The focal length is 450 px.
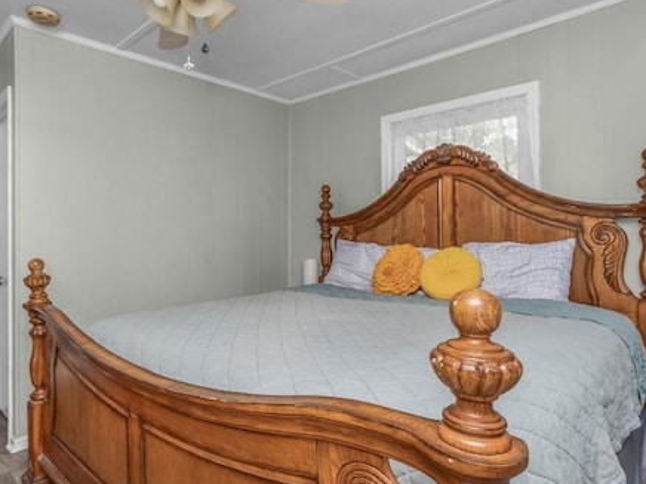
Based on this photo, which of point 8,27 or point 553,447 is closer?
point 553,447

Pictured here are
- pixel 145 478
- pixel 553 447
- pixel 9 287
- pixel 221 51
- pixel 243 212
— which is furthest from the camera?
pixel 243 212

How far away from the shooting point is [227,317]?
2.07 metres

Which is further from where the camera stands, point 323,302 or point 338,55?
point 338,55

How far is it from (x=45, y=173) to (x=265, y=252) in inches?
79.2

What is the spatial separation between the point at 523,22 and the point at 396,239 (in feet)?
5.21

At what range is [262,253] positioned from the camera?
4.11m

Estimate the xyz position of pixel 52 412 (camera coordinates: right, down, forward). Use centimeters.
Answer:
(-130, 82, 201)

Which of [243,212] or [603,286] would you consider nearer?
[603,286]

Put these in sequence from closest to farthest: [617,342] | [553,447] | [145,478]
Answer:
[553,447], [145,478], [617,342]

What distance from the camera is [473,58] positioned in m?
3.20

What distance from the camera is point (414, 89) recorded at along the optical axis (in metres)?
3.51

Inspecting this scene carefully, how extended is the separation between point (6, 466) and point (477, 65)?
3822mm

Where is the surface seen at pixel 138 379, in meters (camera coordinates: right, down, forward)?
(-0.57, 0.42, 1.32)

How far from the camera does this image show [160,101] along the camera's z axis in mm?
3276

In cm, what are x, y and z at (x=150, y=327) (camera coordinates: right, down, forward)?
(-73, 36, 181)

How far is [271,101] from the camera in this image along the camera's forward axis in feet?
13.9

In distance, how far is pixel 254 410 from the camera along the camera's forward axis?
99 centimetres

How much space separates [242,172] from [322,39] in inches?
54.3

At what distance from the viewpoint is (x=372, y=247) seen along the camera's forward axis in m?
3.30

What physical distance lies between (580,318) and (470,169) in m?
1.26

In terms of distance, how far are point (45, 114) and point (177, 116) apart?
100 centimetres

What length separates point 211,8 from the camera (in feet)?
5.17
